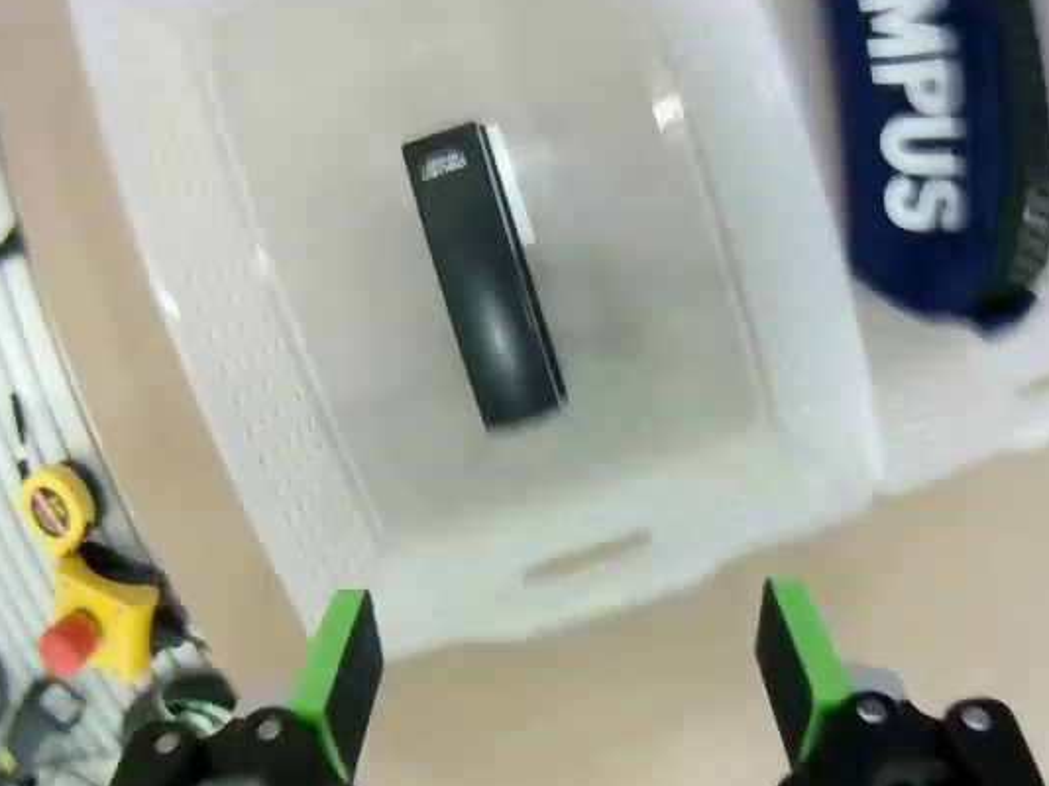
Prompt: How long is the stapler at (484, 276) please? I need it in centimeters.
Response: 10.8 cm.

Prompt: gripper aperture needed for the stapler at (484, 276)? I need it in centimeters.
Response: Close to 3.2 cm.

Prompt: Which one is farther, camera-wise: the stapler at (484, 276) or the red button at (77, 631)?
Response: The red button, I'd say.

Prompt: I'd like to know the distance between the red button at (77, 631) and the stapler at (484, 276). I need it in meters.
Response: I'd say 0.396 m.

